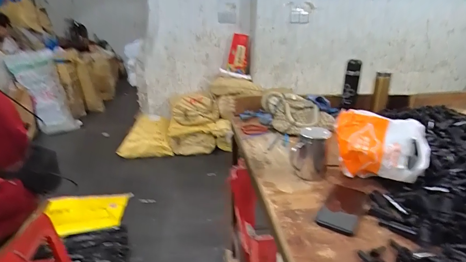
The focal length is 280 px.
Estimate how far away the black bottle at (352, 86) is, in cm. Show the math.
Endpoints: (355, 59), (347, 108)
True size: about 20.8 cm
Size in pixels = sqrt((355 - 347)^2 + (108 - 59)^2) = 50 px
Distance = focal length * true size / size in pixels = 280 * 20.8 / 50 = 116.5 cm
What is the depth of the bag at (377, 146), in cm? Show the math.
Endpoints: (338, 147), (430, 147)
True size: about 22.1 cm
Size in pixels = 430 - 338 = 92 px
Distance = focal length * true size / size in pixels = 280 * 22.1 / 92 = 67.3 cm
